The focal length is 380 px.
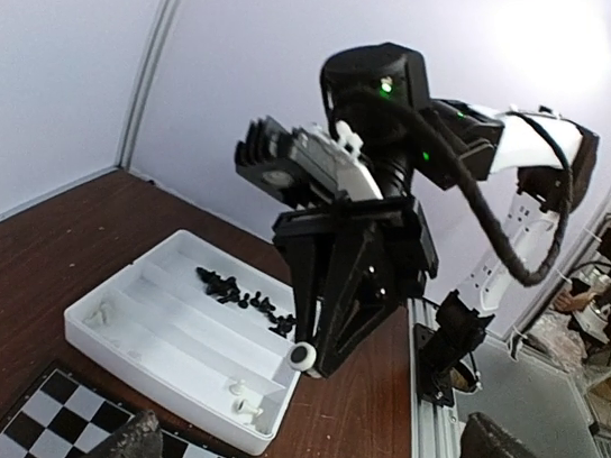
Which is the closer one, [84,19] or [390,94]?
[390,94]

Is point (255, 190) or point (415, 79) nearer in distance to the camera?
point (415, 79)

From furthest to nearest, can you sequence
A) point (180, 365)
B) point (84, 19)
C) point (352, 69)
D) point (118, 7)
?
point (118, 7) → point (84, 19) → point (180, 365) → point (352, 69)

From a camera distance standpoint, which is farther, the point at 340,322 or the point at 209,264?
the point at 209,264

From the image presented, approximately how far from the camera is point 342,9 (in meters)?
0.637

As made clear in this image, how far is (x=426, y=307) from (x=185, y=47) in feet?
2.533

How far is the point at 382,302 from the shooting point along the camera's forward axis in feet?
0.741

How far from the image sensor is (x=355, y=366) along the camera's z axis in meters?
0.546

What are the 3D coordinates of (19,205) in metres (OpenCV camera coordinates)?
(-0.502, -0.045, 0.534)

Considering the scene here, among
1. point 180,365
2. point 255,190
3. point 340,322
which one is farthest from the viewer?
point 255,190

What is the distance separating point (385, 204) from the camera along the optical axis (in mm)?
217

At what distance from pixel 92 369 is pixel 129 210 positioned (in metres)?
0.368

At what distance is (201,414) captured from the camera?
0.345 meters

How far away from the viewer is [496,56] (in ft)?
1.989

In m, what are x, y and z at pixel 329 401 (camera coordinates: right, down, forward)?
(0.032, 0.228, 0.465)

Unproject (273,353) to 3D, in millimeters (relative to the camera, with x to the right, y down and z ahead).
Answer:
(-44, 170, 498)

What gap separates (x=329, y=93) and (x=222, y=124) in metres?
0.563

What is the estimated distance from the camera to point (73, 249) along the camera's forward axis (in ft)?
1.644

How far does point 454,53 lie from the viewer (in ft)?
2.049

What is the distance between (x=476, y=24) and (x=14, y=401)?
892mm

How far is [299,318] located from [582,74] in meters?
0.755

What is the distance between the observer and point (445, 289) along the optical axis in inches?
31.09

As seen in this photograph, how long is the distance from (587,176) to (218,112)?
26.77 inches
